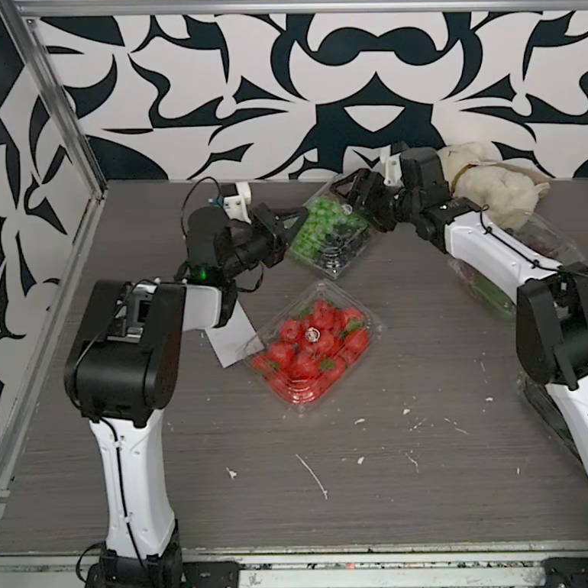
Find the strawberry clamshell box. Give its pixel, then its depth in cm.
(327, 337), 91.4 cm
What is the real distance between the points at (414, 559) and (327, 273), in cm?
45.6
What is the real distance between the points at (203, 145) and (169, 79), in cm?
15.8
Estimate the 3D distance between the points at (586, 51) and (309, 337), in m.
0.710
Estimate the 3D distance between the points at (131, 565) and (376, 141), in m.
0.840
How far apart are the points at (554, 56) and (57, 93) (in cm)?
91.3
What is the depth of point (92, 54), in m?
1.032
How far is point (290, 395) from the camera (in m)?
0.856
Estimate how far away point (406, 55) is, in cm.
104.8
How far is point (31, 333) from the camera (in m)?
1.024
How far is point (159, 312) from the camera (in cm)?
57.9
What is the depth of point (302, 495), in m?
0.836
